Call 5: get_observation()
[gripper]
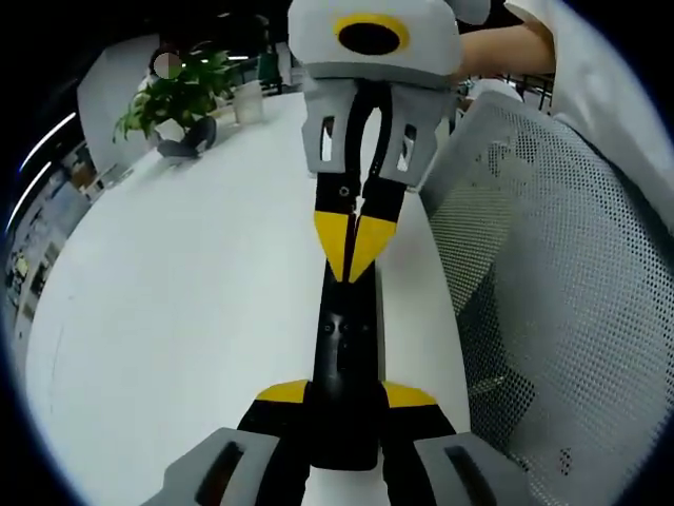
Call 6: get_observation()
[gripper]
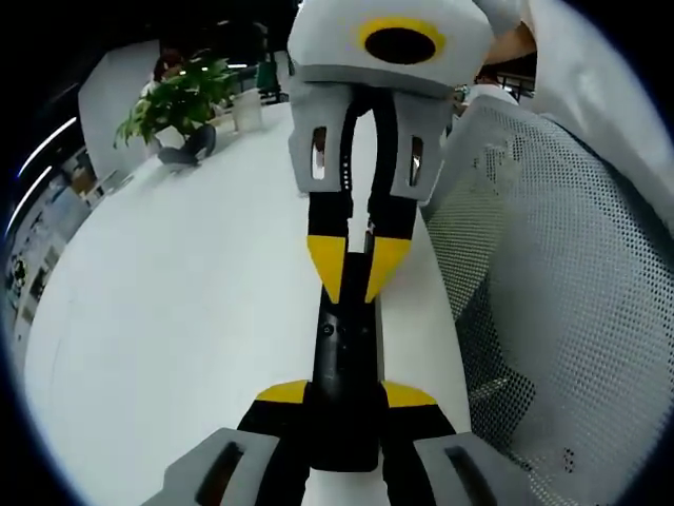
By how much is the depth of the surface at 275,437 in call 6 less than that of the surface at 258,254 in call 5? 136mm
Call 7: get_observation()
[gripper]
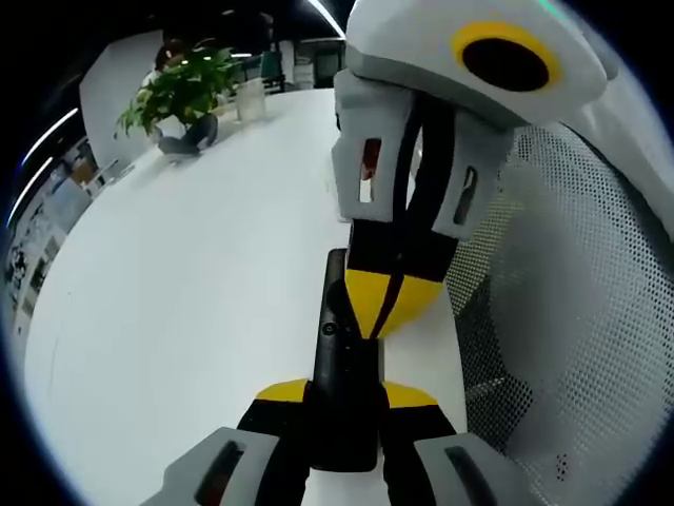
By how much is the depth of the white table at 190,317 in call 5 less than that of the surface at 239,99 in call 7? 279mm
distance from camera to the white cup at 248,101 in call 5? around 445mm
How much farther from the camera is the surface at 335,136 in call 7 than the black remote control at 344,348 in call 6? 240mm
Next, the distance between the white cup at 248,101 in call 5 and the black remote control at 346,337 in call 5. around 665mm
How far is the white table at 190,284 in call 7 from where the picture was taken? around 172mm
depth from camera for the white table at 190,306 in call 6 around 163mm
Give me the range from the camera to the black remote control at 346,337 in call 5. around 130mm
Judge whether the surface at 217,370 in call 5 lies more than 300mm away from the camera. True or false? false
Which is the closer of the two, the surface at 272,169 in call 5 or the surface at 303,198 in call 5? the surface at 303,198 in call 5
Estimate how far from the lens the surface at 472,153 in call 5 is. around 188mm
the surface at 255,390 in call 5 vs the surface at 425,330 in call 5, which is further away the surface at 425,330 in call 5
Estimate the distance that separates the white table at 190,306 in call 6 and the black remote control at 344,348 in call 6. around 143mm
